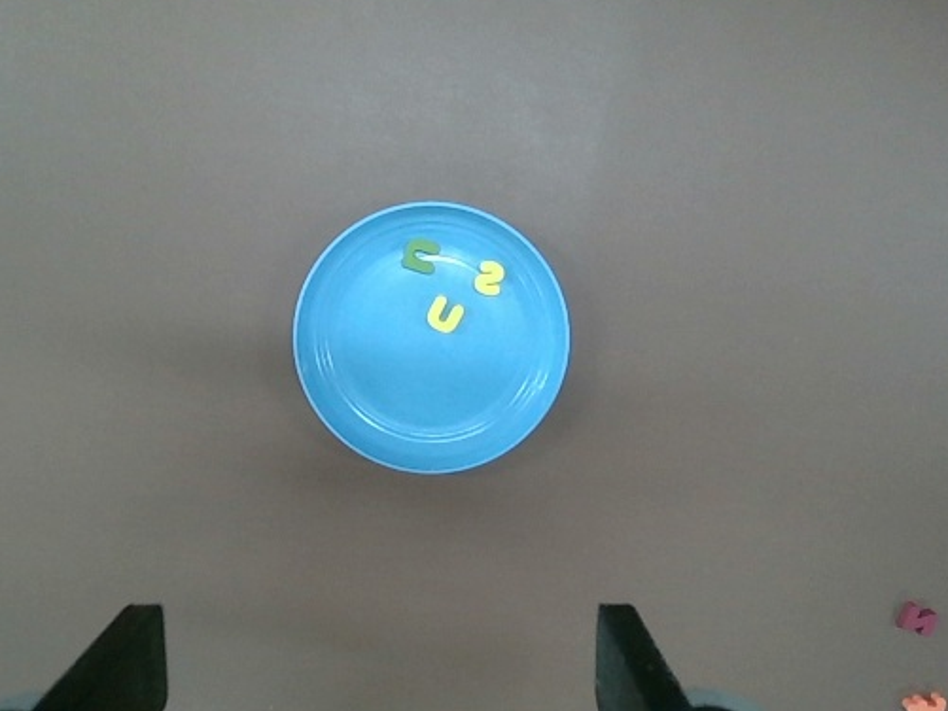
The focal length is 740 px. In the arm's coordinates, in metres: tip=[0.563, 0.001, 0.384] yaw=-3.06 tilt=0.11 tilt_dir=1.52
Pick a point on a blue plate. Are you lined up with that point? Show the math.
Blue plate: at (430, 320)
Where the gripper would land: (422, 326)
Offset right in the picture ≈ 0.005 m
Offset up in the picture ≈ 0.005 m
Picture right, in the arm's axes = (cos(yaw), sin(yaw)) = (cos(-3.06), sin(-3.06)) = (-0.997, -0.082)
Picture up, in the arm's axes = (-sin(yaw), cos(yaw)) = (0.082, -0.997)
Move = offset right × picture right + offset up × picture up = 0.005 × (-0.997, -0.082) + 0.005 × (0.082, -0.997) = (-0.005, -0.005) m
Goal = tip + move = (0.563, 0.001) + (-0.005, -0.005) = (0.558, -0.004) m
Distance to move = √((-0.005)² + (-0.005)²) = 0.007 m
Lined up (within 0.02 m)? 0.007 < 0.02, so yes
